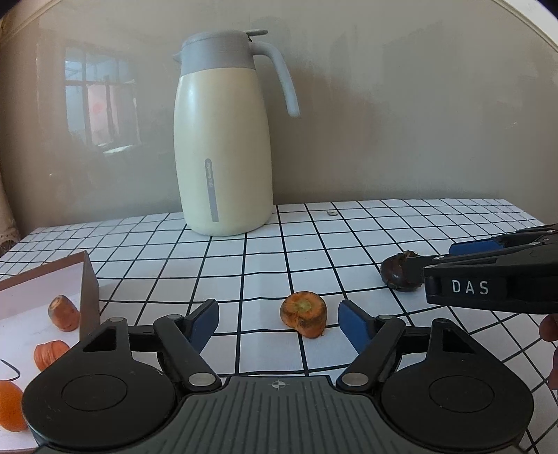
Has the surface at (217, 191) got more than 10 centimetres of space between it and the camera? Yep
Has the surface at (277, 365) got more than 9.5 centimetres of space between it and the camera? Yep
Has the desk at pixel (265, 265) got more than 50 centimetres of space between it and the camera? Nope
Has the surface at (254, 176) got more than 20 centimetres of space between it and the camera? Yep
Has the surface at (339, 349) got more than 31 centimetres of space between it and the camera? Nope
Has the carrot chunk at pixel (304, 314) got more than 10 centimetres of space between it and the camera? Yep
